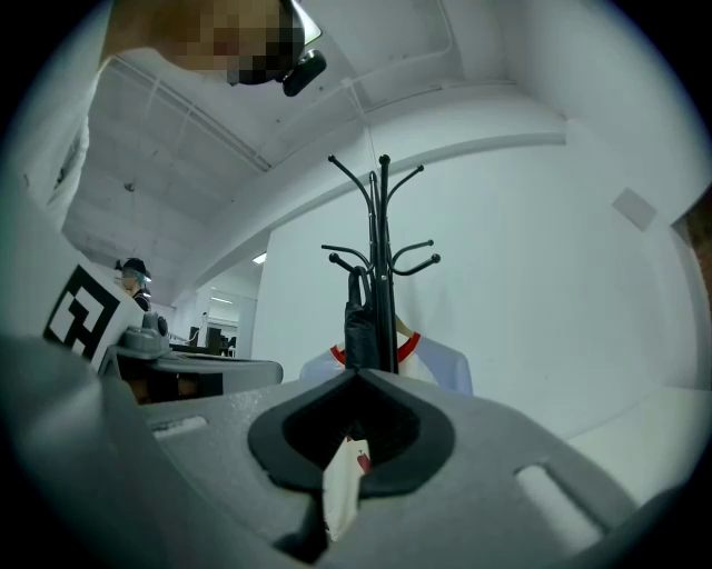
The umbrella at x=359, y=323 has a depth from the camera of 0.317 m.
Of the point at x=304, y=229 and the point at x=498, y=255, the one in front from the camera's view is the point at x=498, y=255.
From the camera's viewpoint, the closer of the point at x=233, y=382 and the point at x=322, y=155 is the point at x=233, y=382.
Depth-wise, of the point at x=207, y=255 and the point at x=416, y=291, the nearer is the point at x=416, y=291.
In this image, the depth of the point at x=323, y=177 is roughly 1.224 m.
